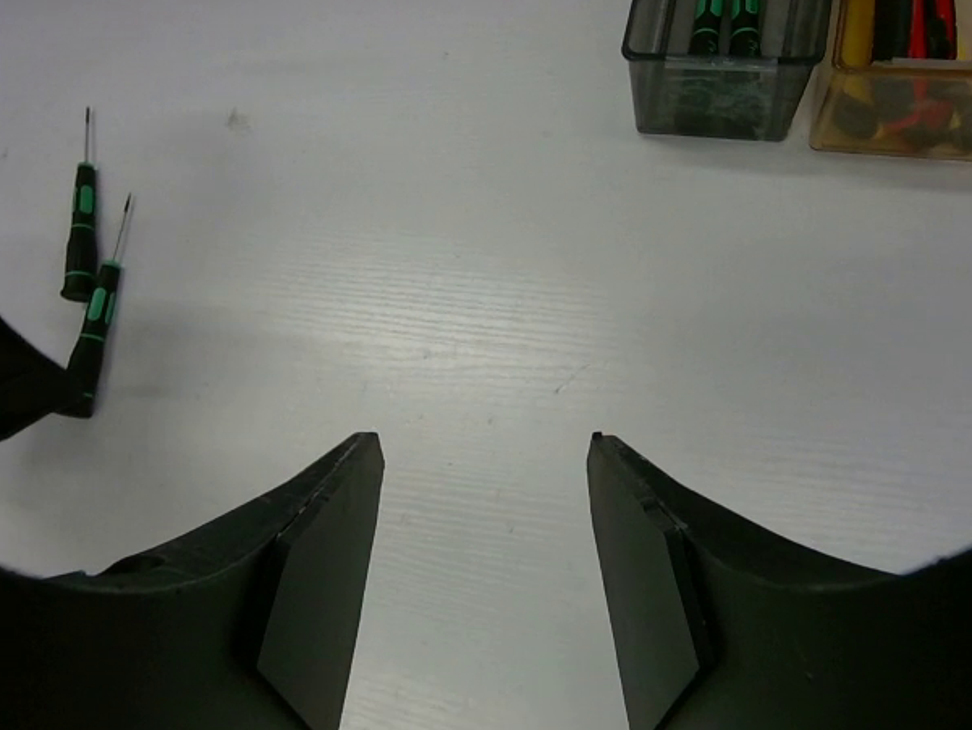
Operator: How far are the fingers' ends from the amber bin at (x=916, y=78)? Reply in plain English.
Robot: Looks like 23.6 centimetres.
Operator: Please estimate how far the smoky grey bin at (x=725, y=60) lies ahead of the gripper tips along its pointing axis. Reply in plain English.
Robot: It's 18.3 centimetres.
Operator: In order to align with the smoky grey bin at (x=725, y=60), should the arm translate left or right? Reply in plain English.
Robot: Pretty sure it's right.
